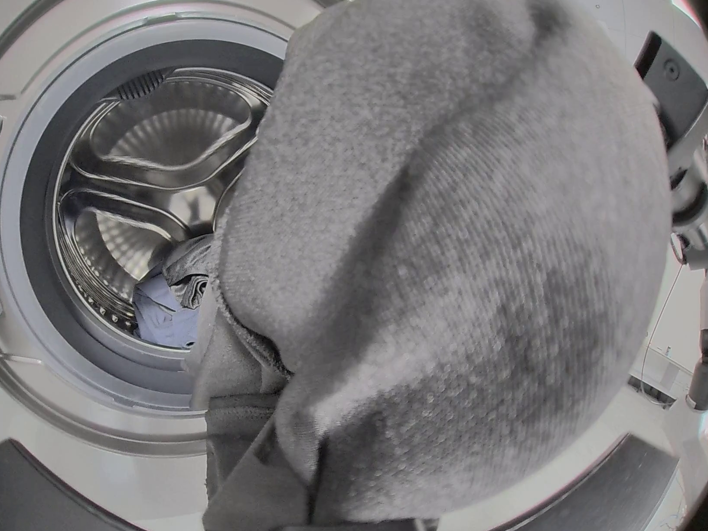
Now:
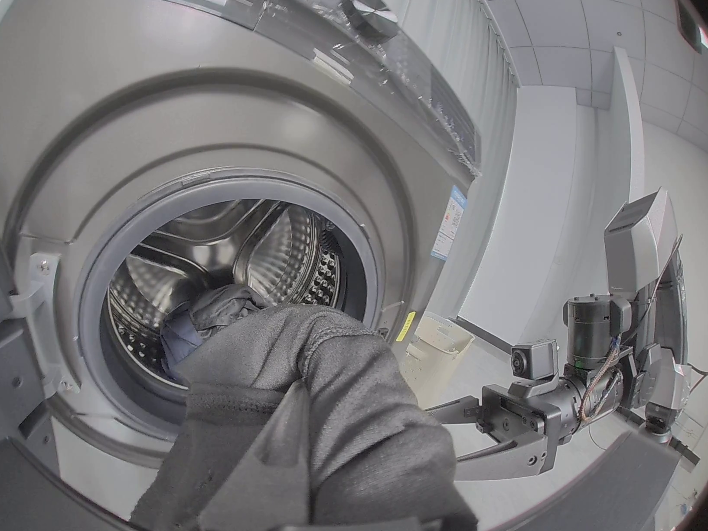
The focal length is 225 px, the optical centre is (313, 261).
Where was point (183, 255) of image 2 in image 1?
[159, 207]
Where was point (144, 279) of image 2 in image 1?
[117, 243]
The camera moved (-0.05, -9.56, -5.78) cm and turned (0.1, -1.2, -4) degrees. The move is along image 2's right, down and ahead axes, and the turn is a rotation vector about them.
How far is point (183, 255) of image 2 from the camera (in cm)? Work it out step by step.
Same point in image 1: (159, 207)
Lens distortion: too large to triangulate
Depth ≈ 39.6 cm
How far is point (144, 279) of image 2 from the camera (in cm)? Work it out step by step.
Same point in image 1: (117, 243)
Lens distortion: too large to triangulate
Depth ≈ 38.4 cm
